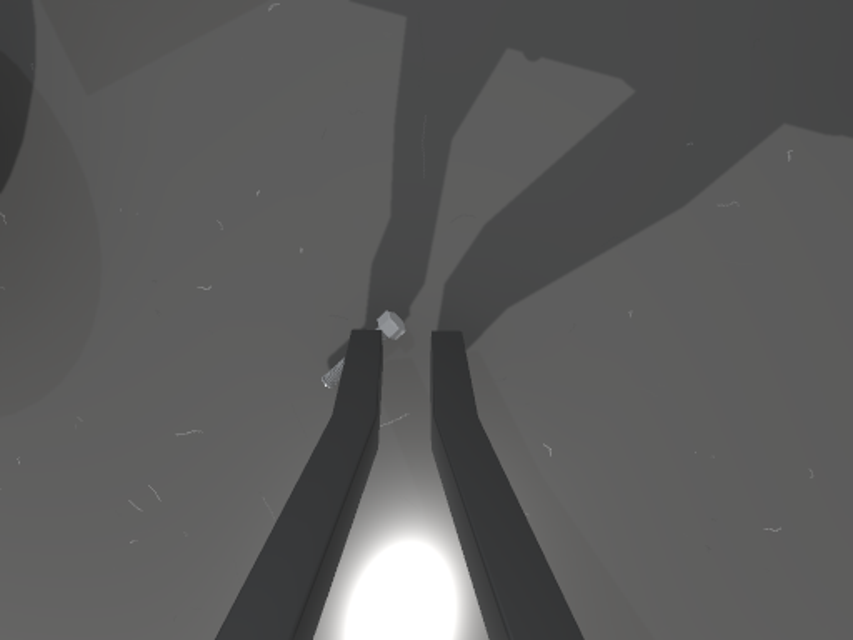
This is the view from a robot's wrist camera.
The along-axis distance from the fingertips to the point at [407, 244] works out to 1.8 cm.
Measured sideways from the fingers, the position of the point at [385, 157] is 0.5 cm left.
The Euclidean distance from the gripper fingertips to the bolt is 0.6 cm.
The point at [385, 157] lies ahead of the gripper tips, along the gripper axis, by 2.9 cm.
